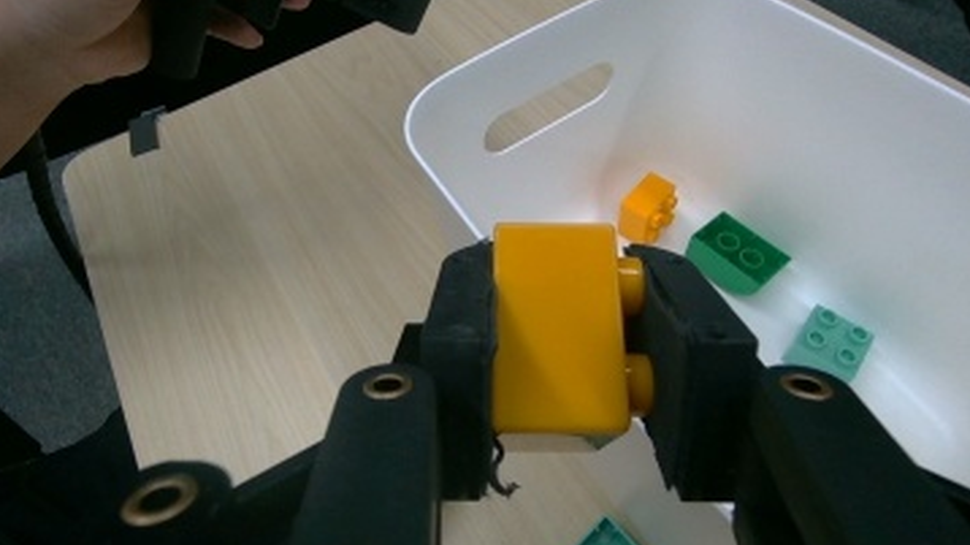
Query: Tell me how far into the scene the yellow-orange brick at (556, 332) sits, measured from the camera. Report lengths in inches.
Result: 3.6 in
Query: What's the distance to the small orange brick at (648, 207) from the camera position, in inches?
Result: 13.6 in
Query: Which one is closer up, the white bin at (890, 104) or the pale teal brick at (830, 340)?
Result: the white bin
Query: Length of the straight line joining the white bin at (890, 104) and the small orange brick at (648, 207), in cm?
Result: 13.1 cm
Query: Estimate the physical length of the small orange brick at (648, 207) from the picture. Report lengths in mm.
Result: 43 mm
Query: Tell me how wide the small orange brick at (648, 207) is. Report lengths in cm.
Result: 3.1 cm
